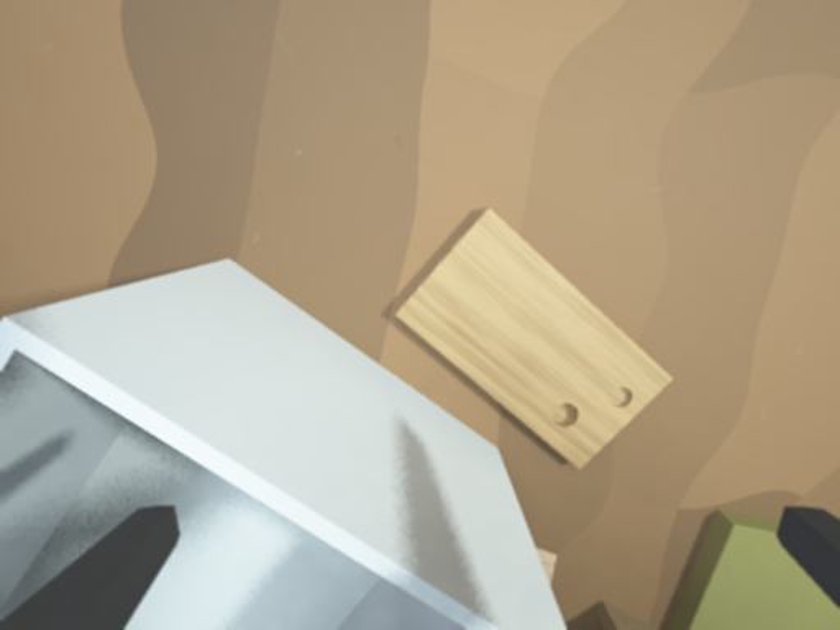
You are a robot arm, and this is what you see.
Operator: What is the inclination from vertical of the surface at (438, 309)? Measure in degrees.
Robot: ~90°.
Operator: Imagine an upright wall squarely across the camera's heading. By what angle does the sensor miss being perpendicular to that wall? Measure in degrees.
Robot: ~13°.
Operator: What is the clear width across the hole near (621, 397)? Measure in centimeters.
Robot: ~1.0 centimetres.
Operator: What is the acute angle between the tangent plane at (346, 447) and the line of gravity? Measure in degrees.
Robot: ~0°.
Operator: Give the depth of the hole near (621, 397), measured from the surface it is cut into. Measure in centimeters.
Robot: ~0.3 centimetres.
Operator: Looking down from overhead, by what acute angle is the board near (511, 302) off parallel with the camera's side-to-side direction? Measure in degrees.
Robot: ~41°.
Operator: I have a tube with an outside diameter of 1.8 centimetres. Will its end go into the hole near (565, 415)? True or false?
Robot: False.
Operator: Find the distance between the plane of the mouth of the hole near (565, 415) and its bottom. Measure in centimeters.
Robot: ~0.5 centimetres.
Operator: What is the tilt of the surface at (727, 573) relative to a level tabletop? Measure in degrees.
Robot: ~0°.
